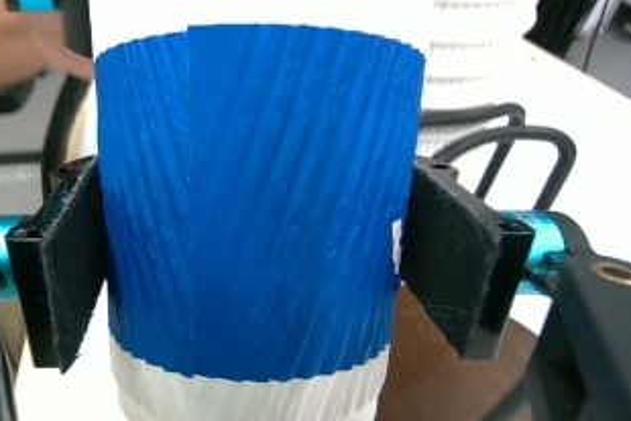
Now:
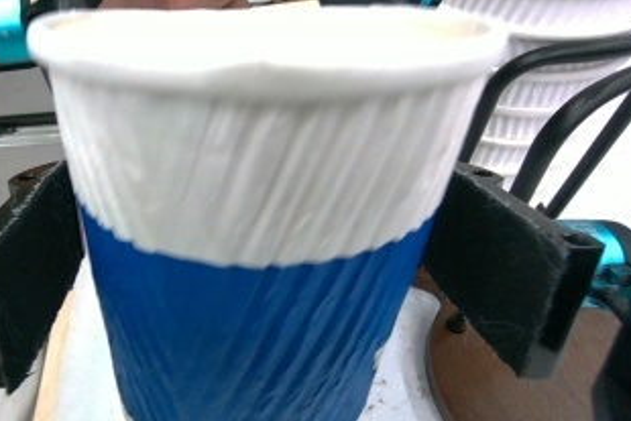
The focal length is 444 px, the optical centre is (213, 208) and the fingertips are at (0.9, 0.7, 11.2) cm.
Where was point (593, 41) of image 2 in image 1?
[457, 112]
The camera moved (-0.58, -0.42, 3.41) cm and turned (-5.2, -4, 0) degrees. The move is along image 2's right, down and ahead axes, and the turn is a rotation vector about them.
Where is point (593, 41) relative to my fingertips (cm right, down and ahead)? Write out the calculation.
In image 1: (457, 112)
Lens distortion: small
Without the rotation = (457, 112) rotated by (5.2, 4, 0) degrees = (506, 64)
Shift in x = 506 − 593 = -87 px
Pixels from centre = 506 − 213 = 293 px
Depth = (focal length × move right − pixels from centre × move ahead) / shift = (444 × (-0.58) − 293 × 3.41) / (-87) = (-257.52 − 999.13) / (-87) = -1256.65 / (-87) = 14.4 cm
Right of the camera = (x − centre x) × depth / focal length = (593 − 213) × 14.4 / 444 = 12.3 cm
Down from the camera = (y − centre y) × depth / focal length = (41 − 208) × 14.4 / 444 = -5.4 cm
Offset = (right, down, depth) − fingertips = (12.3, -5.4, 14.4) − (0.9, 0.7, 11.2) = (11.4, -6.1, 3.2) cm
Between the fingers? no
